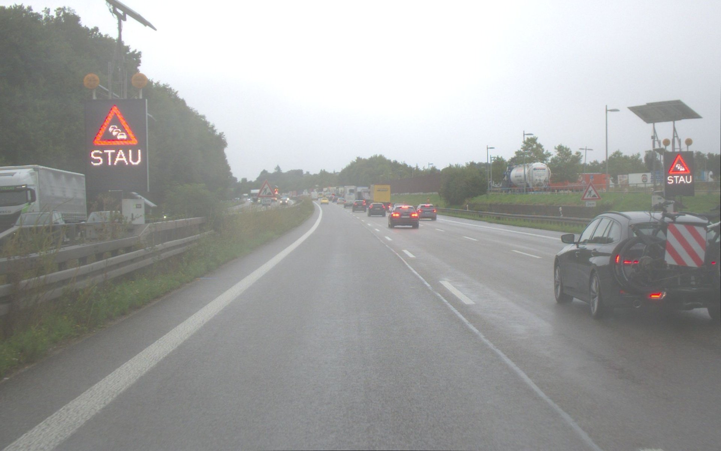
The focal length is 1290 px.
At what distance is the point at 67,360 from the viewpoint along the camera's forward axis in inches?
510

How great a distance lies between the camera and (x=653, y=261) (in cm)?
1496

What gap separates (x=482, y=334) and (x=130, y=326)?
458 centimetres

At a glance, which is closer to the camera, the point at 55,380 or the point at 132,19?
the point at 55,380

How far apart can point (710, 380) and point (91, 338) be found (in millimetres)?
7090

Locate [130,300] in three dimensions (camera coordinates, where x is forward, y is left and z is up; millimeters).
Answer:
(17686, 3123, -1087)

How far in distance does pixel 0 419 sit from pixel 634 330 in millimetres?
8329

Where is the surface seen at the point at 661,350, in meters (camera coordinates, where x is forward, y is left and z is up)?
(14.74, -3.48, -1.47)

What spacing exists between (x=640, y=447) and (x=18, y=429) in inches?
166

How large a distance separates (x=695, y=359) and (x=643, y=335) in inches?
32.2

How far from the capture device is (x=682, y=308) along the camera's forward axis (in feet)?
47.8

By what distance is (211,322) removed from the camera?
1711 centimetres

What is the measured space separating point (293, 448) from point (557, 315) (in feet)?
34.4

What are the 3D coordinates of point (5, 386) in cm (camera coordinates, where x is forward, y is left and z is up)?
(1104, 302, -141)

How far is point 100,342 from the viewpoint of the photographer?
1461 cm

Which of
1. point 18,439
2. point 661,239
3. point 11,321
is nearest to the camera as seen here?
point 18,439

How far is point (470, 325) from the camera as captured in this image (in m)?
16.8

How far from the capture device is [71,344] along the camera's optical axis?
13913 mm

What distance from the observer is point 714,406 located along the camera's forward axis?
9952mm

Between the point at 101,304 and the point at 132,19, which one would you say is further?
the point at 132,19

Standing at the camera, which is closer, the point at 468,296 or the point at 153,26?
the point at 468,296

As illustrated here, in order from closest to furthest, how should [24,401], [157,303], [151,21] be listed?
[24,401], [157,303], [151,21]

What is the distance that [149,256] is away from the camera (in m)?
21.4
